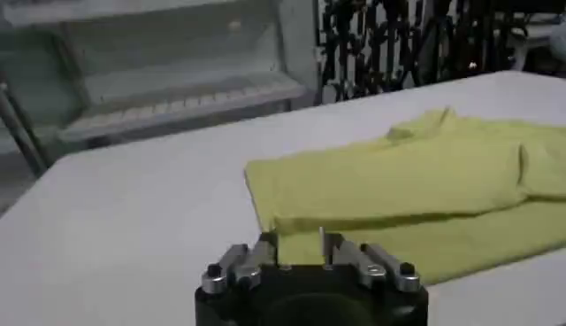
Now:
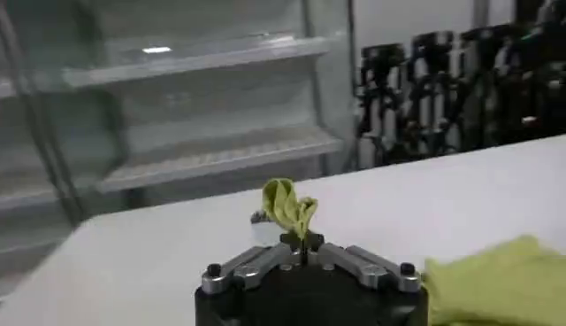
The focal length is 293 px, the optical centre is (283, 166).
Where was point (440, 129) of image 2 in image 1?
[397, 77]
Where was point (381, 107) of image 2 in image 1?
[343, 53]
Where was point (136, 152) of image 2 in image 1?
[96, 103]
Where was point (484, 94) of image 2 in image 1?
[437, 42]
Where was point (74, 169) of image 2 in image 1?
[32, 117]
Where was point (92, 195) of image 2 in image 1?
[55, 143]
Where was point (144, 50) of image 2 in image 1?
out of view
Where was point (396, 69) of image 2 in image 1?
[357, 14]
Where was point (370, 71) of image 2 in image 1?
[333, 16]
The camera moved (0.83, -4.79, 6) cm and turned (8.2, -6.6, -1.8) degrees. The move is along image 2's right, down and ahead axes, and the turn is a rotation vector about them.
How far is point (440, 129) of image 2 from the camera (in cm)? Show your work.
Same point in image 1: (397, 77)
Lens distortion: small
Without the rotation = (397, 77) rotated by (-8.2, 6.6, 1.8) degrees = (436, 122)
Parallax in y = 122 - 129 = -7 px, too small to triangulate
Estimated depth ≈ 141.3 cm
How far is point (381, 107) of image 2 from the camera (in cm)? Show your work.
Same point in image 1: (343, 53)
Lens distortion: small
Without the rotation = (343, 53) rotated by (-8.2, 6.6, 1.8) degrees = (379, 99)
Parallax in y = 99 - 107 = -8 px, too small to triangulate
Estimated depth ≈ 120.4 cm
